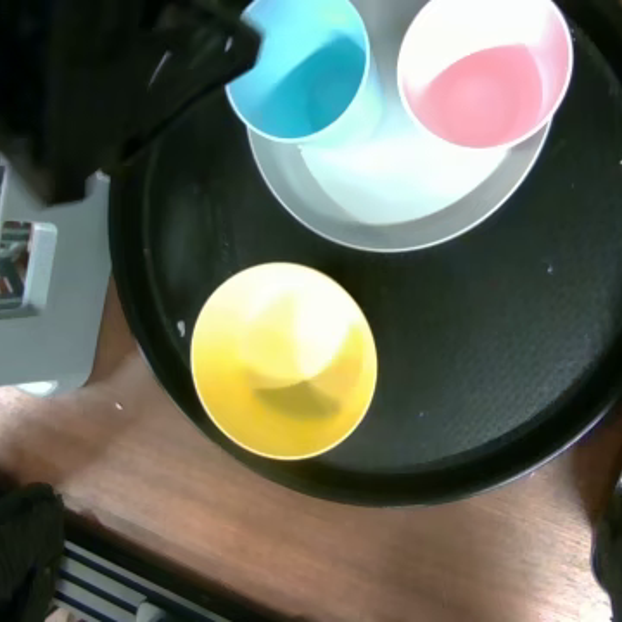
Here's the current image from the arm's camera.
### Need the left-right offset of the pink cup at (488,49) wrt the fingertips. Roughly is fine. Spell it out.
Nine centimetres to the right.

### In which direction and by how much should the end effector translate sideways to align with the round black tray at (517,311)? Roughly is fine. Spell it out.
Twelve centimetres to the right.

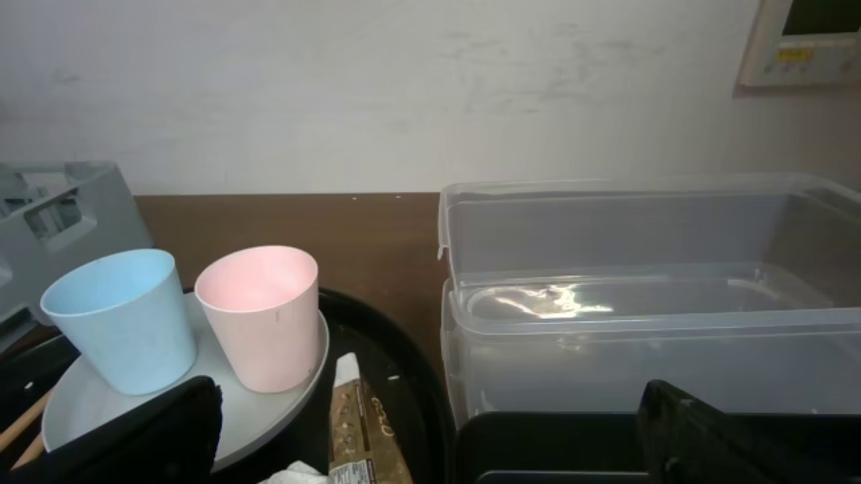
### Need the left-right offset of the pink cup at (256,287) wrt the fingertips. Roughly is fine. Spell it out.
Thirteen centimetres to the left.

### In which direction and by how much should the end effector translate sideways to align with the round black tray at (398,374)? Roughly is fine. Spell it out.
Two centimetres to the left.

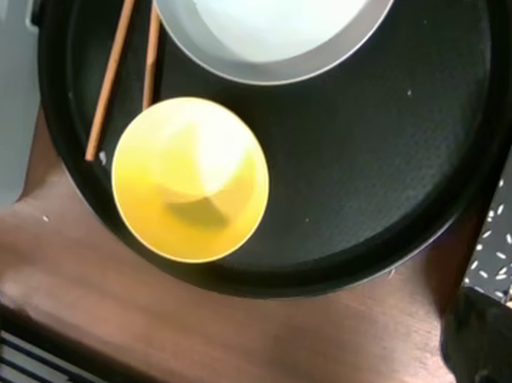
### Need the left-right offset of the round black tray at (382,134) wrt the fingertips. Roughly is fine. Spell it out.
Twelve centimetres to the right.

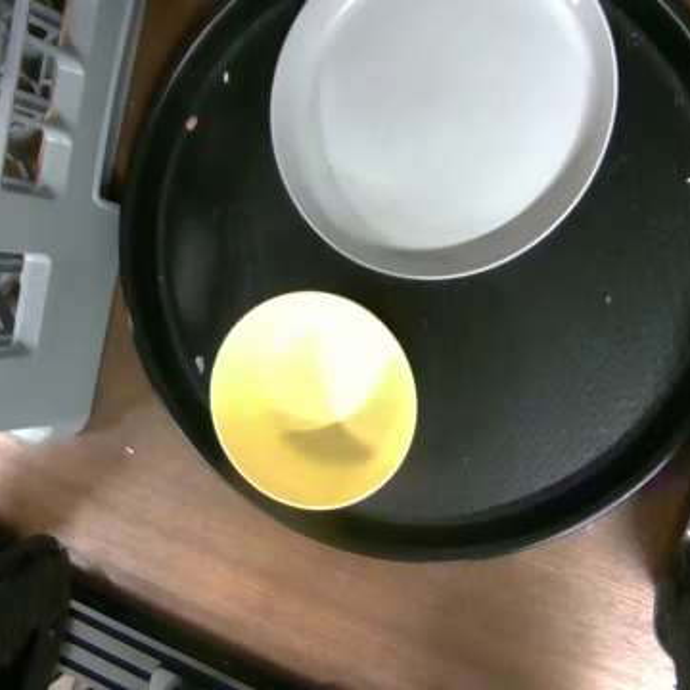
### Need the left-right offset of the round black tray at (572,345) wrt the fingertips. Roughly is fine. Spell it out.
Twelve centimetres to the right.

